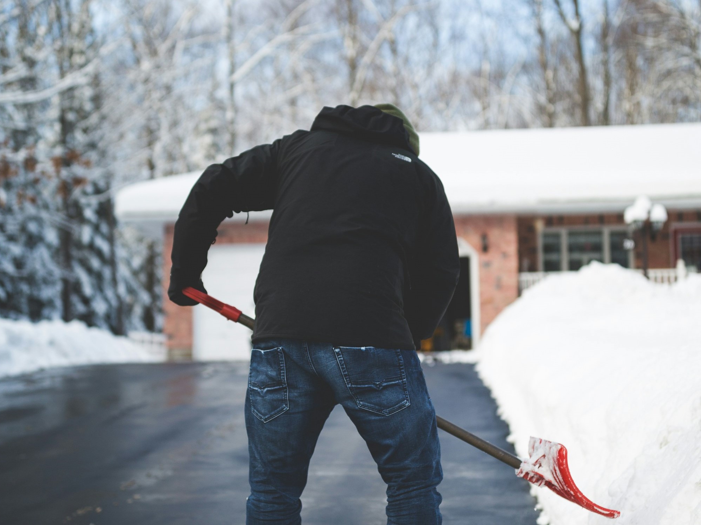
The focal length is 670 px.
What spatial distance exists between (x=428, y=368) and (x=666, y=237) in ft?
27.5

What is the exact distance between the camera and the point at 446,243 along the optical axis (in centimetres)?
229

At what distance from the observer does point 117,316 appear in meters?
22.1

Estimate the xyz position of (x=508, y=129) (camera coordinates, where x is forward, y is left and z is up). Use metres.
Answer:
(28.02, -6.65, 5.63)

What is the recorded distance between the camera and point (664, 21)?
76.7 ft

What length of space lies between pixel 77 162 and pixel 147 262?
16043 mm

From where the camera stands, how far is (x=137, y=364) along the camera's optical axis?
10.3 m

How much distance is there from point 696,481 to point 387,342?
1.13m

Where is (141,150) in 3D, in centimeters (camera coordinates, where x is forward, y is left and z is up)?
(1818, 568, 306)

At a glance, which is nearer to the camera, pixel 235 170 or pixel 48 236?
pixel 235 170

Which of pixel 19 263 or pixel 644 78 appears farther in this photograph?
pixel 644 78

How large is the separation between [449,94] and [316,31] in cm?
654

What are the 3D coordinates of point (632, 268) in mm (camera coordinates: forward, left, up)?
(14560, -6201, -134)

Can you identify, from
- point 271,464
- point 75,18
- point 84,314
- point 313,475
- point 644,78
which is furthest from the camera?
point 644,78

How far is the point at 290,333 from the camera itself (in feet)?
6.51

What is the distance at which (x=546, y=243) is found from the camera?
587 inches

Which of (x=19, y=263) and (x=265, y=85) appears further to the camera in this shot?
(x=265, y=85)

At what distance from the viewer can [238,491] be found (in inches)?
149

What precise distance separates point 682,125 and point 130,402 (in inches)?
611

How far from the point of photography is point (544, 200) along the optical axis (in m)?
12.3

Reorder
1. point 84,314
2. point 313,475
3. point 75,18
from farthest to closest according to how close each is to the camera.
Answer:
point 84,314
point 75,18
point 313,475

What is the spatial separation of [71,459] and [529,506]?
9.76 feet

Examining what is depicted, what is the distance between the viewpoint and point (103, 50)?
13.6 meters
